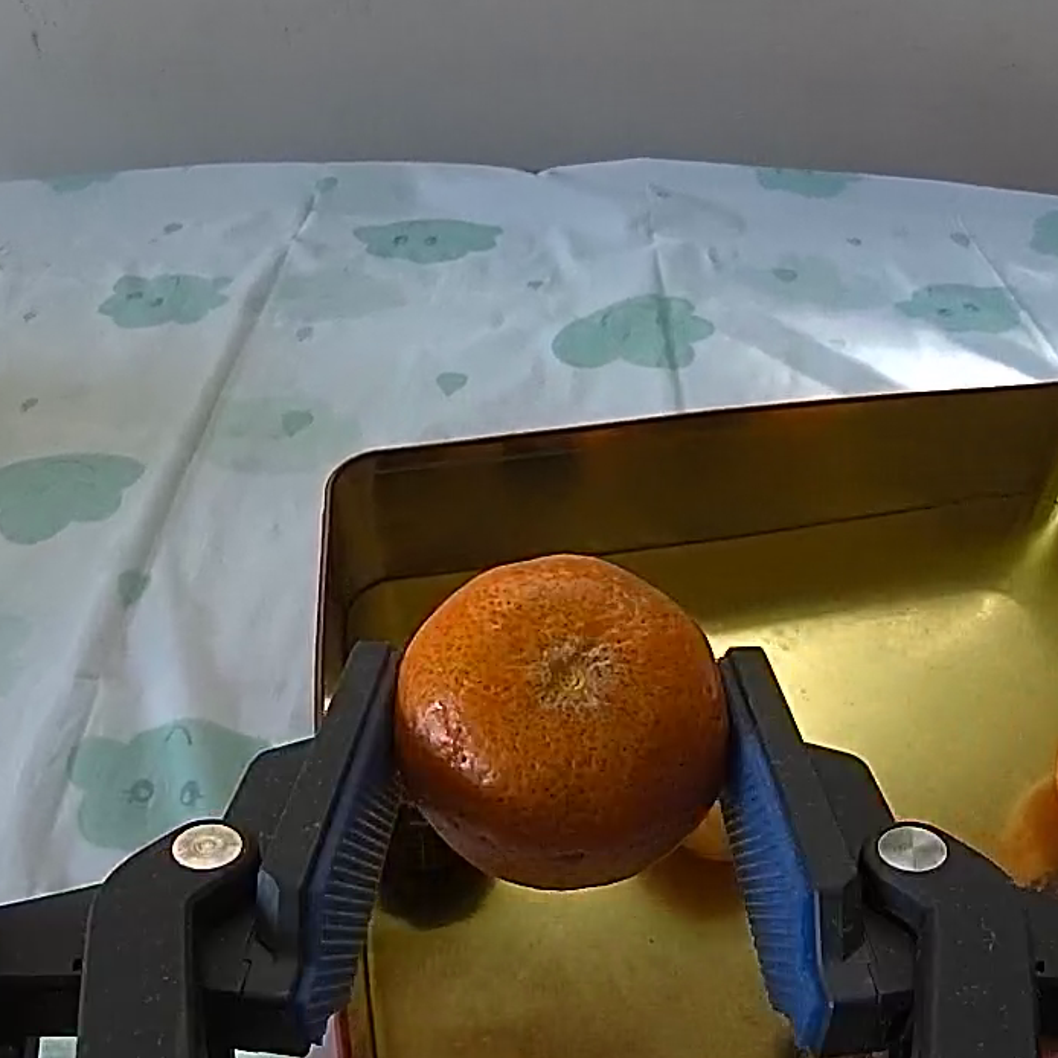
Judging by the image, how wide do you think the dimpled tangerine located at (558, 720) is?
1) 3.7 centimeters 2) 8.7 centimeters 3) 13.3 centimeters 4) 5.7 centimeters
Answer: 1
